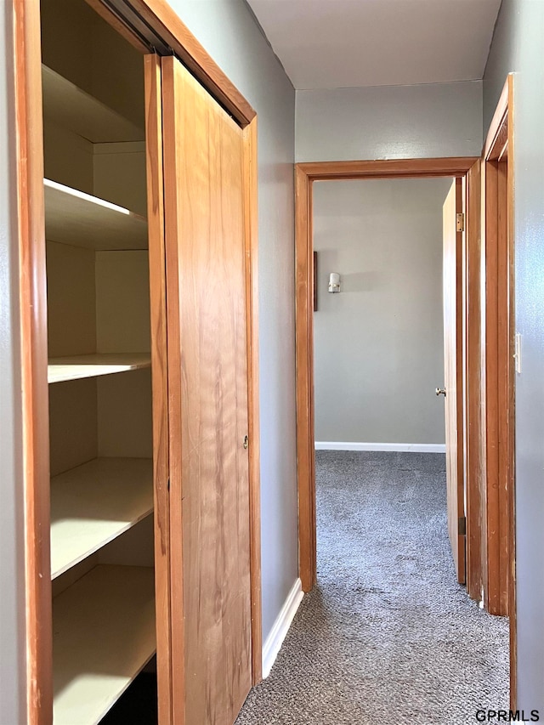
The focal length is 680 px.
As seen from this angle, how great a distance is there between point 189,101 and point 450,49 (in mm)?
1492

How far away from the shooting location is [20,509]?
1.03 meters

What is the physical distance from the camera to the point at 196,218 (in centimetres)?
181

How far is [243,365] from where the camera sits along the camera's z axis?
2.29 m

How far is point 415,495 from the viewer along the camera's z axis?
4922 mm

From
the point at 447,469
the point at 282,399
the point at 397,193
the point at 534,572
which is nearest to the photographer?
the point at 534,572

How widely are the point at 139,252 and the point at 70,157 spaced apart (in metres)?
0.37

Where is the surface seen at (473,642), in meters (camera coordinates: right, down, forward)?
(0.80, 1.11, 2.72)

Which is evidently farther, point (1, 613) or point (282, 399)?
point (282, 399)

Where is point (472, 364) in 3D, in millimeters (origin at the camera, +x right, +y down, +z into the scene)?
(922, 8, 3141)

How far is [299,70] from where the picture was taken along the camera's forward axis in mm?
2982

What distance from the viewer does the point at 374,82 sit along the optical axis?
3.14 metres

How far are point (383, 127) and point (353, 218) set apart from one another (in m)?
3.16

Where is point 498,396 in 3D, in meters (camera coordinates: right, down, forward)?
(0.97, 0.15, 2.91)

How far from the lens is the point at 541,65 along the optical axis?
1618 mm

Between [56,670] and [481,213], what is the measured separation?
2449 millimetres

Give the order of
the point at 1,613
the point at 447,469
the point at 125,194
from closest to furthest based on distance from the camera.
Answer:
the point at 1,613
the point at 125,194
the point at 447,469

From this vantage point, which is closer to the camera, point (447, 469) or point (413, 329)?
point (447, 469)

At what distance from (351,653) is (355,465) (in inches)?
129

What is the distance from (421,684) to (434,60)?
245 centimetres

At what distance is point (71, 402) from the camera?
2.20 m

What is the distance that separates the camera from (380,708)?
2258mm

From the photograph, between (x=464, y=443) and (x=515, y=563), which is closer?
(x=515, y=563)
